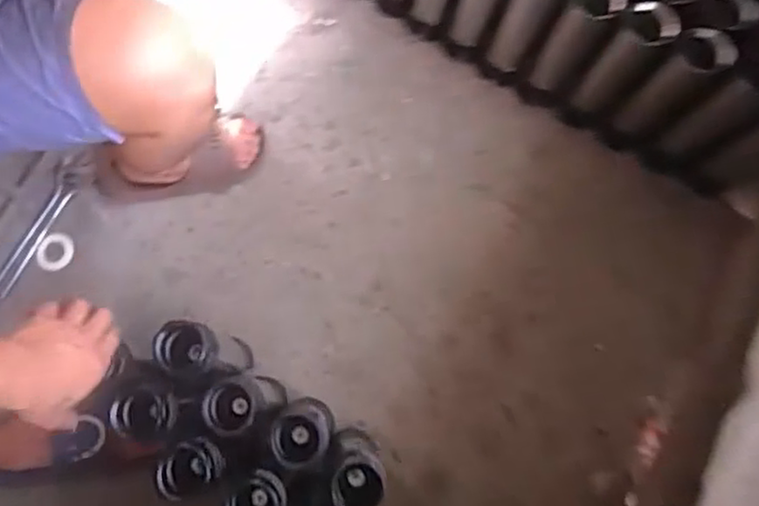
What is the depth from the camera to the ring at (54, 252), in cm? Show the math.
Edge pixels: (35, 251), (75, 251)
Real size across the view ~ 6.4 cm
Apparent size = 75 - 35 = 40 px
Focal length ~ 670 px
Depth = focal length * real size / apparent size = 670 * 6.4 / 40 = 107.2 cm
